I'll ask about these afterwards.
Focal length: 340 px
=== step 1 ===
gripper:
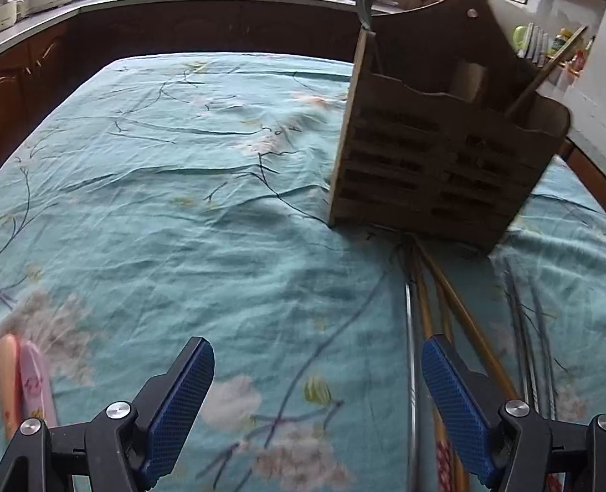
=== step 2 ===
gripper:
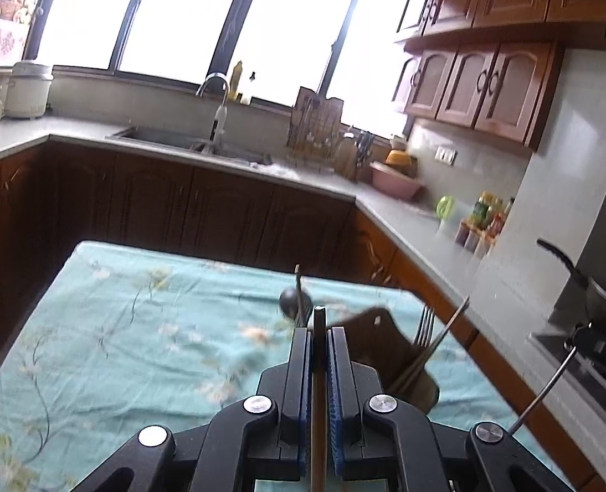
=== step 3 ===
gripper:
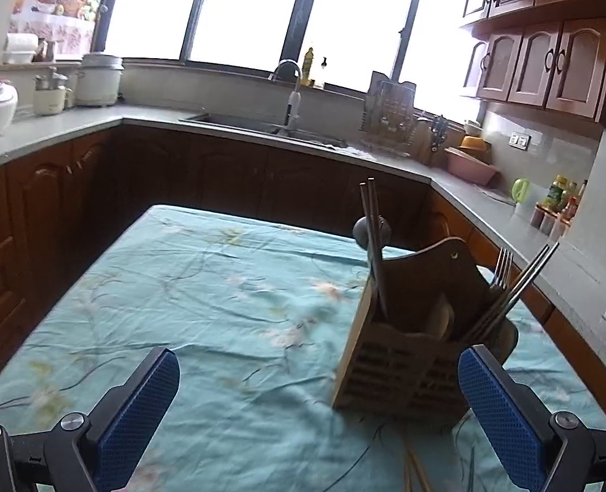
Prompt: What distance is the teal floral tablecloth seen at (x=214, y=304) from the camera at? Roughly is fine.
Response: Approximately 421mm.

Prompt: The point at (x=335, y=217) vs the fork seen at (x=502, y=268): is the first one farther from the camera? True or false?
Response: true

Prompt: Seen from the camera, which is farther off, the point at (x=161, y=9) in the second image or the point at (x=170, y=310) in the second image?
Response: The point at (x=161, y=9) in the second image is more distant.

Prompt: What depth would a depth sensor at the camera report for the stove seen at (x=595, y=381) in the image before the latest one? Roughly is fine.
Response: Its depth is about 521mm.

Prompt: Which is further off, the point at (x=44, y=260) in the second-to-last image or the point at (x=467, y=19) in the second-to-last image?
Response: It's the point at (x=44, y=260) in the second-to-last image.

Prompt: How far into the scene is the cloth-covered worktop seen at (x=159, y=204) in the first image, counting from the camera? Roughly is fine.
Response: Roughly 235mm from the viewpoint.

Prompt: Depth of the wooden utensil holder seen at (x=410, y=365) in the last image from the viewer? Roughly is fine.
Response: Approximately 278mm.

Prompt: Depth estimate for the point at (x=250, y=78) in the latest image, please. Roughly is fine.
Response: Close to 1748mm.

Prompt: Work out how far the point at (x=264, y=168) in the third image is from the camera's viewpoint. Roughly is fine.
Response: Depth: 1392mm.

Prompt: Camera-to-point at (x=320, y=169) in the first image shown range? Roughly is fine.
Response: Maybe 288mm.

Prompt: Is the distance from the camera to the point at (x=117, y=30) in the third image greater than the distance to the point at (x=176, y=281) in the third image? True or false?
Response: true

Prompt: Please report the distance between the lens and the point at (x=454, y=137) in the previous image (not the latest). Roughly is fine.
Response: The camera is 1705mm from the point at (x=454, y=137) in the previous image (not the latest).

